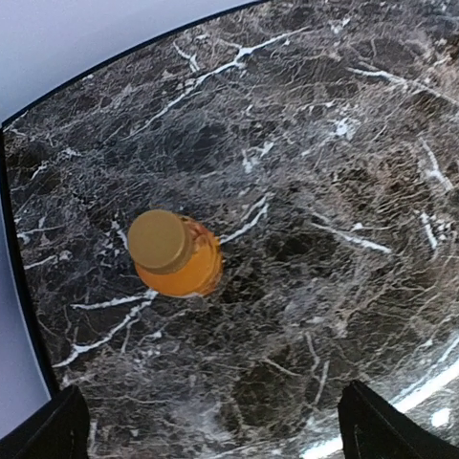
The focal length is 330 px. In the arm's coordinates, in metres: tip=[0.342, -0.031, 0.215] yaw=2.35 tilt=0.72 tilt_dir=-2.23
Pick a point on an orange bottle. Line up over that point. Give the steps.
Orange bottle: at (175, 253)
Going straight down, the gripper lands at: (240, 354)
Gap right in the picture: about -0.032 m
Gap up in the picture: about 0.070 m
Picture right, in the arm's axes = (cos(yaw), sin(yaw)) = (cos(2.35), sin(2.35)) = (-0.703, 0.711)
Picture up, in the arm's axes = (-sin(yaw), cos(yaw)) = (-0.711, -0.703)
Move = gap right * picture right + gap up * picture up = -0.032 * (-0.703, 0.711) + 0.070 * (-0.711, -0.703) = (-0.027, -0.072) m
New position = tip + move = (0.342, -0.031) + (-0.027, -0.072) = (0.315, -0.103) m
Length of the move = sqrt((-0.027)^2 + (-0.072)^2) = 0.077 m
Lined up before moving (within 0.02 m)? 0.077 >= 0.02, so no
